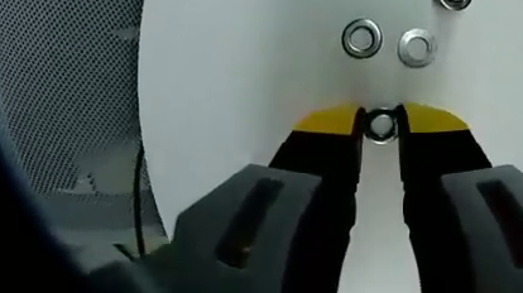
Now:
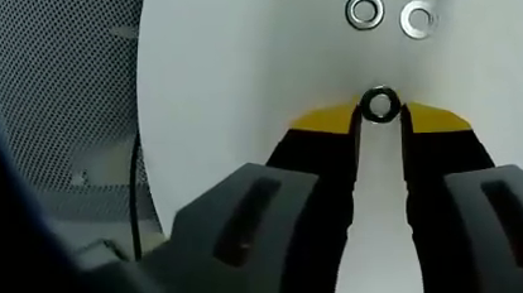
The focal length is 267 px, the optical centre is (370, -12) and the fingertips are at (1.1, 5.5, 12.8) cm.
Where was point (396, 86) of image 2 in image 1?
[396, 105]
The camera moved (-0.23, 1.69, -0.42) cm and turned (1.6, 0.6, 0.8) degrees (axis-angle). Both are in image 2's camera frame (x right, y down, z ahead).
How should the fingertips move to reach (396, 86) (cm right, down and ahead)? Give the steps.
In image 1: (396, 105)
Lens distortion: too large to triangulate
Estimated depth ≈ 12.7 cm
Right of the camera ≈ 1.3 cm
Down from the camera ≈ 4.9 cm
From the fingertips = (right, down, depth) - fingertips = (1.3, 4.9, 12.7) - (1.1, 5.5, 12.8) = (0.2, -0.6, -0.1) cm
Between the fingers? yes
